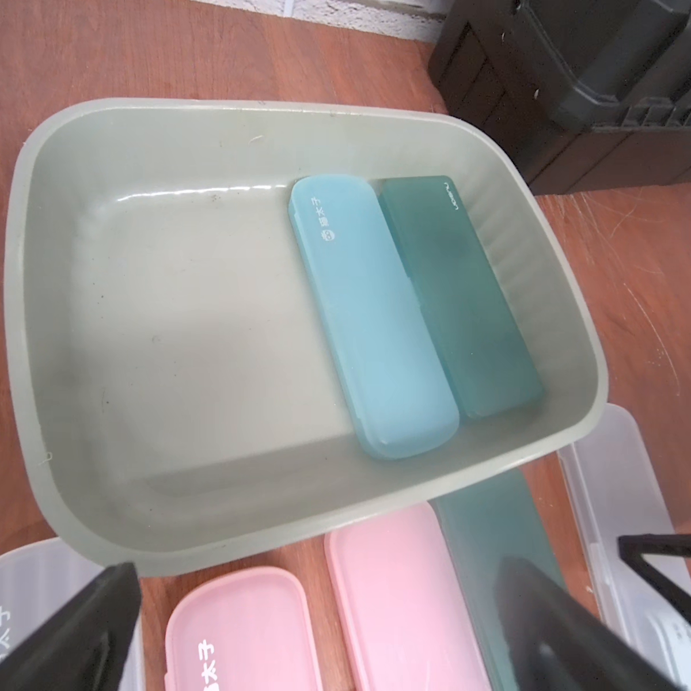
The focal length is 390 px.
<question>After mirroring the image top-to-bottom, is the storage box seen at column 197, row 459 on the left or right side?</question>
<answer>Left</answer>
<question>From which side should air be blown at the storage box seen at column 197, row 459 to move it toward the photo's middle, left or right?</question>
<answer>Left</answer>
